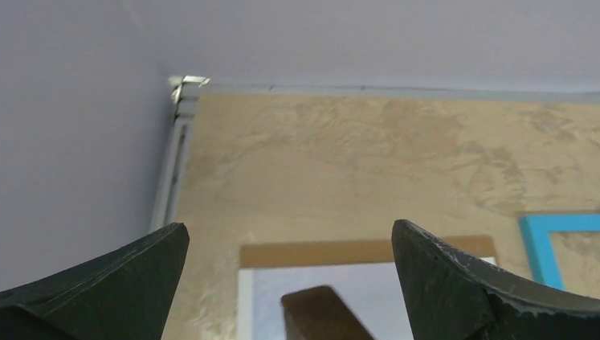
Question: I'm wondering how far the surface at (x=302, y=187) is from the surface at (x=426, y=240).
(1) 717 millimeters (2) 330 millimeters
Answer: 2

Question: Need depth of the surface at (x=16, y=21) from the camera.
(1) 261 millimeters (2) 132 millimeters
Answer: 1

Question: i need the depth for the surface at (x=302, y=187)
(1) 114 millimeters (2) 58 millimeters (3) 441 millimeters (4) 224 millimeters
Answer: 3

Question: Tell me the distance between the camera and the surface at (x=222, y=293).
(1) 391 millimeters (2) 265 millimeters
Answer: 1

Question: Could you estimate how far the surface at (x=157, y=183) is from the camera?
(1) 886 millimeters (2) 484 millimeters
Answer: 2

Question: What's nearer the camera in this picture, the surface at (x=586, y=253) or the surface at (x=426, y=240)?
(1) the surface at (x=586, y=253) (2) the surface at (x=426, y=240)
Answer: 2

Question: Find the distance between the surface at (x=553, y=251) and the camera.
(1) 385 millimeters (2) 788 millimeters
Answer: 1

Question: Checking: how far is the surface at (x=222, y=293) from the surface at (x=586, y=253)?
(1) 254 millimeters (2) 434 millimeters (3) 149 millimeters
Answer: 2

